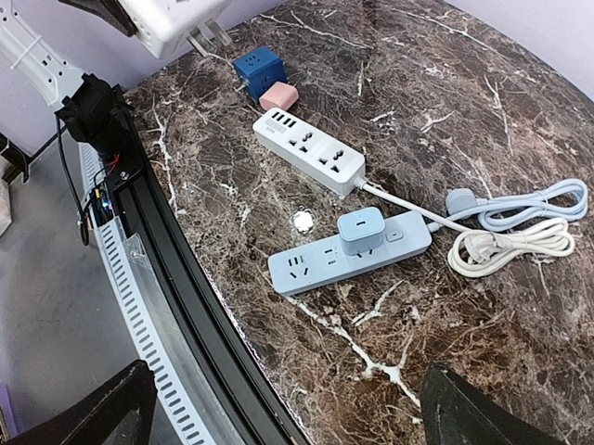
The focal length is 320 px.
What forward advance puts the fingertips level with the cube at (261,69) (inches)?
Estimated 16.6in.
In this wrist-cam shot, is the blue power strip at (310,266) right of the fingers? Write 1 for yes and 0 for no.
1
Please give the horizontal and the vertical move that line up the jaws with the cube at (261,69). Give it in inches.
That's 1.6in to the left and 4.2in up.
